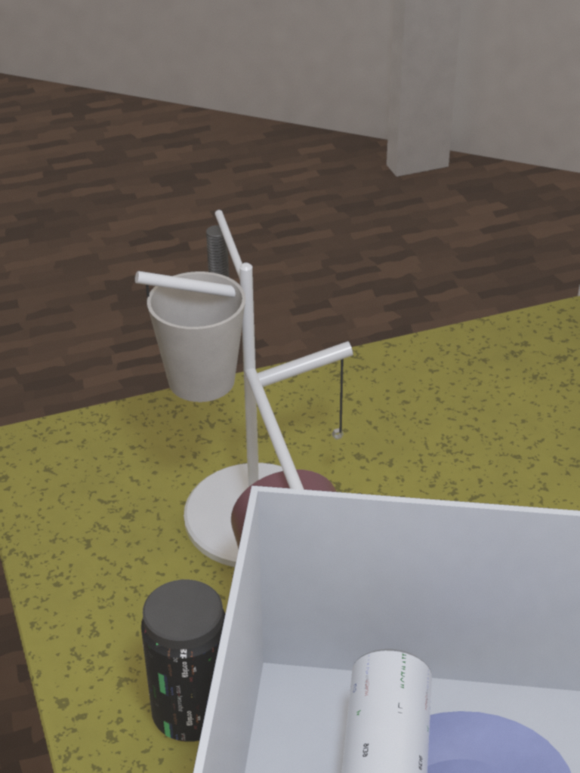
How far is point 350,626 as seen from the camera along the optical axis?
1126mm

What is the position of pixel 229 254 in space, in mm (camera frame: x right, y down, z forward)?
(-157, -343, 3328)

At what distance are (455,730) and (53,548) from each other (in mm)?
453

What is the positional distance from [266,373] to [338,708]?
1.020ft

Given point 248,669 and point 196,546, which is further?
point 196,546

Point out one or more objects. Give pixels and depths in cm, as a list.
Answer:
- jar (181, 654): 103.3 cm

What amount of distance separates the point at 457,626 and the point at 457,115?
275.6cm

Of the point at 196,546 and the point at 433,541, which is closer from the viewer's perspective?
the point at 433,541

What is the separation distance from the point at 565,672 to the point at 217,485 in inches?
16.02

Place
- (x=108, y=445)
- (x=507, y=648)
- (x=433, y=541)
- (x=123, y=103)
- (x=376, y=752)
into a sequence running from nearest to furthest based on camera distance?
(x=376, y=752) < (x=433, y=541) < (x=507, y=648) < (x=108, y=445) < (x=123, y=103)

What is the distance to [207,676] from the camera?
1.057m

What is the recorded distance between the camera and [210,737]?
86.0 centimetres

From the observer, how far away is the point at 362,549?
3.488 feet

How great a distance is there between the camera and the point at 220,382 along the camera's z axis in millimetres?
1135

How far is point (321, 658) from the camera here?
115.9 centimetres

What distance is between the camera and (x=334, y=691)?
114.7cm

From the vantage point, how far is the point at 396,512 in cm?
103.2

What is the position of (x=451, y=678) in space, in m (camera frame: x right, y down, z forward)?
(0.145, 0.262, 1.155)
